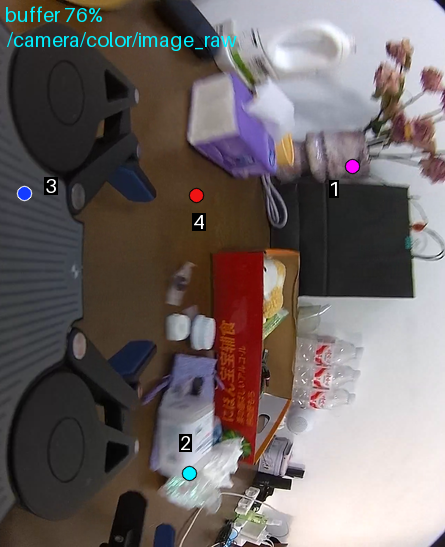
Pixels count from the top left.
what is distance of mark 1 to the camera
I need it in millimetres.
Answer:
Around 475 millimetres
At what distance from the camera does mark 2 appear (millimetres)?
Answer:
Around 204 millimetres
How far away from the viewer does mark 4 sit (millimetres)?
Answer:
Around 293 millimetres
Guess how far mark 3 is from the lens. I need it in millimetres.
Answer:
Around 40 millimetres
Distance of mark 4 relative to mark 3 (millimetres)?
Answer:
Around 264 millimetres
